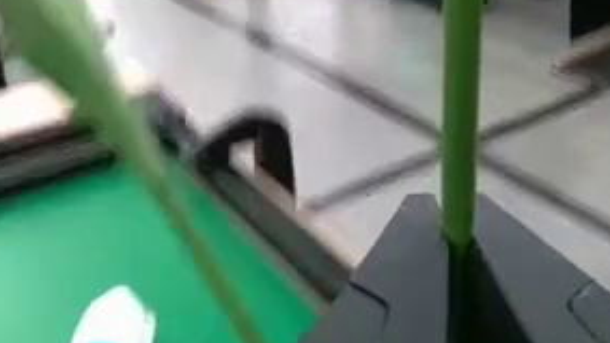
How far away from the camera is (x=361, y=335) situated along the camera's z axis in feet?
0.212

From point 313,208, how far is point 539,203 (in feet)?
2.050

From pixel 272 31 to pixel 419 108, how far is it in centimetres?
99.0

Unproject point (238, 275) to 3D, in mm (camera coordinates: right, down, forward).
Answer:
(-37, 58, 411)

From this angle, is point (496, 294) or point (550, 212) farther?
point (550, 212)

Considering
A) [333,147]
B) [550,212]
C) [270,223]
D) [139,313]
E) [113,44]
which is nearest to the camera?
[139,313]

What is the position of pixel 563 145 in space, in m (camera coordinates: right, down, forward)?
(0.819, -0.082, 2.137)

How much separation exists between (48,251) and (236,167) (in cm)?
12.6

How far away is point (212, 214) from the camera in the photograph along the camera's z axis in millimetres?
463

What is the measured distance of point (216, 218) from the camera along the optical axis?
0.458 metres

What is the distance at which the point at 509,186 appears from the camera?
1.970 m

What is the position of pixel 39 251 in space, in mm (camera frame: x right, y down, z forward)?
(-158, 47, 438)

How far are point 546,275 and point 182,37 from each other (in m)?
3.169

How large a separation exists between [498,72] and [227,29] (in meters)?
1.262

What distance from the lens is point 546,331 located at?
0.209 feet

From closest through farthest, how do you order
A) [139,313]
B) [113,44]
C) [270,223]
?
1. [139,313]
2. [270,223]
3. [113,44]

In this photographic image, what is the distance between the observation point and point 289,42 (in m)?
3.019

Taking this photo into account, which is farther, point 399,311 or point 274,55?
point 274,55

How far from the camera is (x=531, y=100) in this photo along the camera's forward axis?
7.964 ft

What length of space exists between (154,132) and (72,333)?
19.1 centimetres

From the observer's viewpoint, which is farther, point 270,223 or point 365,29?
point 365,29

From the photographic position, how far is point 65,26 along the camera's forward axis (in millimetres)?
138

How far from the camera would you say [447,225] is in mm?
89
